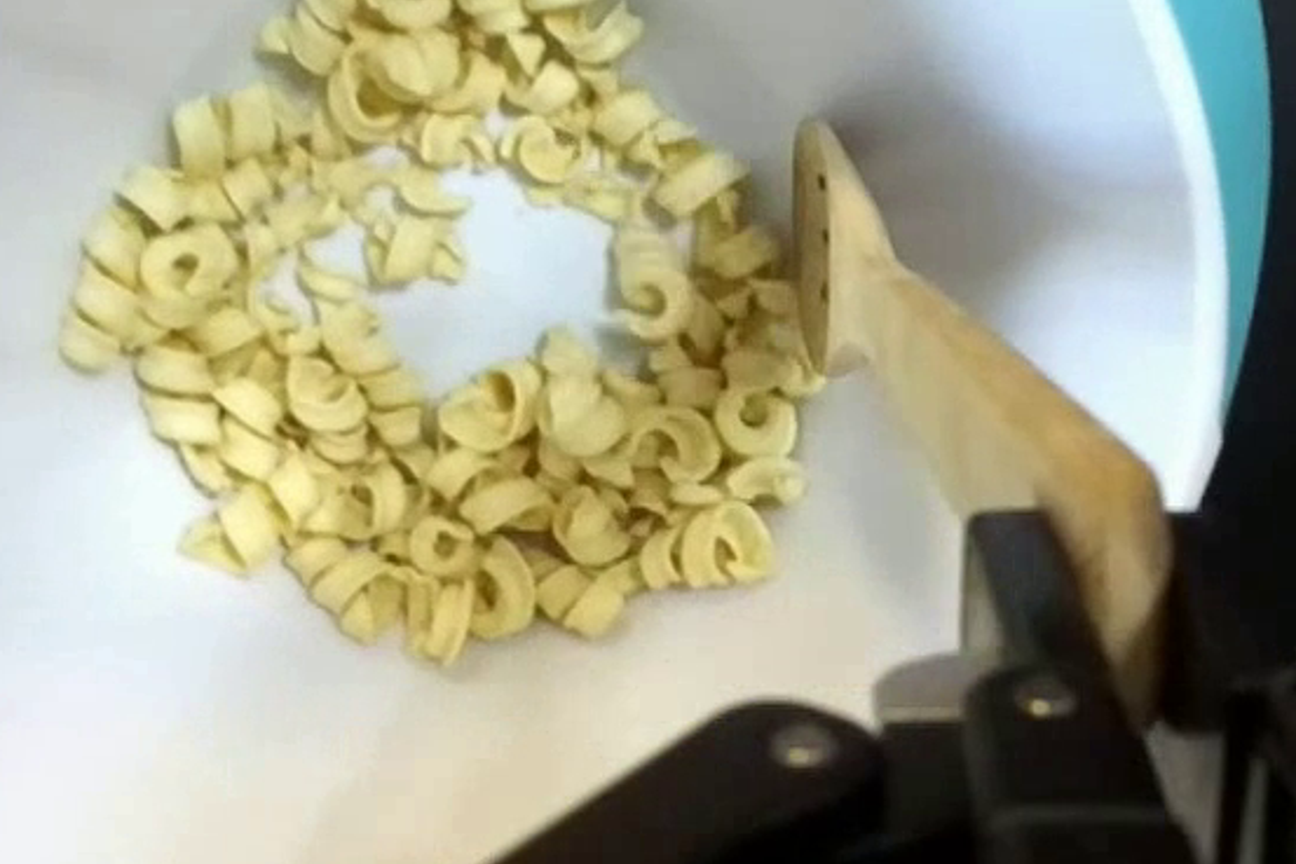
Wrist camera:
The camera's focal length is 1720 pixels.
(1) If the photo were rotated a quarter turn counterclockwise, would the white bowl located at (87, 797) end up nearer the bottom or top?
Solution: bottom
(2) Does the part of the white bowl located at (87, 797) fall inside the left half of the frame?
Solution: yes
